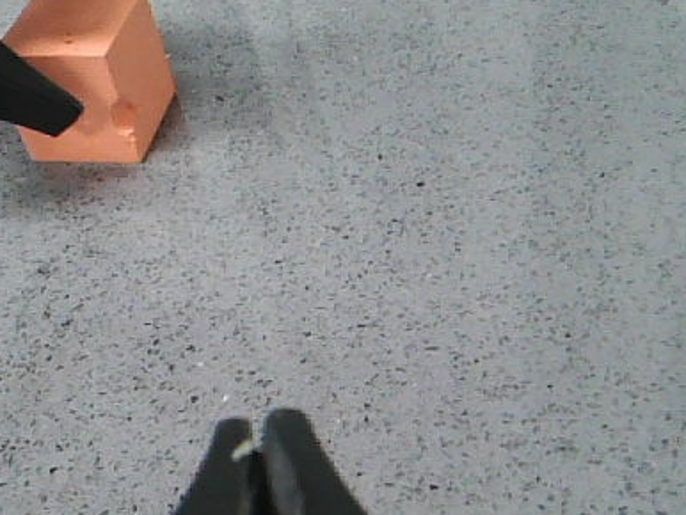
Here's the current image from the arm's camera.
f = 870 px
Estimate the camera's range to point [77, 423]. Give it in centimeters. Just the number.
31.5
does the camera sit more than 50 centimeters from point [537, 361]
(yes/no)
no
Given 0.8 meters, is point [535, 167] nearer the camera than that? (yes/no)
yes
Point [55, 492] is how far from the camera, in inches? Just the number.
11.7
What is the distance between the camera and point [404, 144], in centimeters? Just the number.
40.5
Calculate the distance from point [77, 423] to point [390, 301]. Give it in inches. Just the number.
5.0
